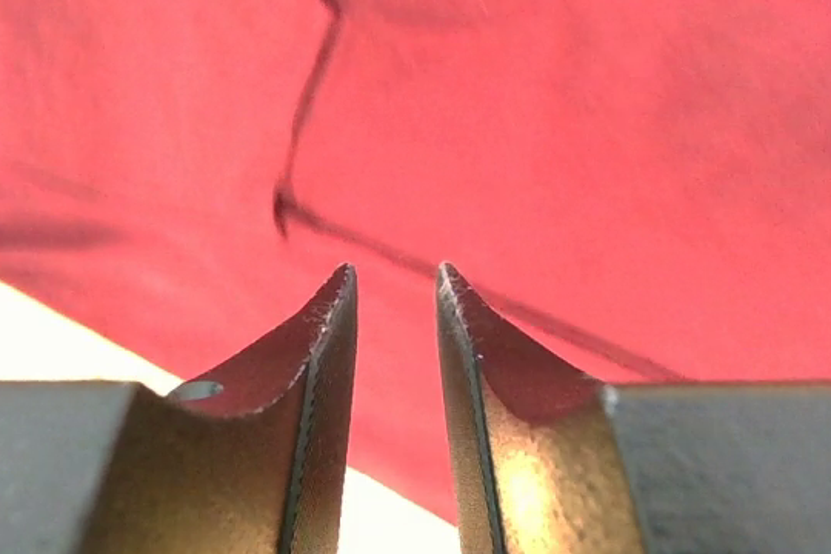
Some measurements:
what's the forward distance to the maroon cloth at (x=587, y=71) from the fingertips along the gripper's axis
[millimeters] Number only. 92
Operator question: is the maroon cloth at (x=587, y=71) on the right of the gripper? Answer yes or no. yes
